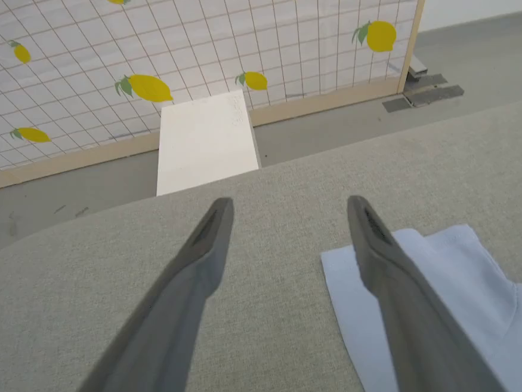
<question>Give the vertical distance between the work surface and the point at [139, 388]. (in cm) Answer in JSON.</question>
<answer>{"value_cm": 18.7}</answer>
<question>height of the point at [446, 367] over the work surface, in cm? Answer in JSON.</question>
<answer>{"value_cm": 18.0}</answer>
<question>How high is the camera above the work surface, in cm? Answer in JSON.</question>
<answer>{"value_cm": 24.5}</answer>
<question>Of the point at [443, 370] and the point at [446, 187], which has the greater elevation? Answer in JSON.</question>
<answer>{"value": "point at [443, 370]"}</answer>
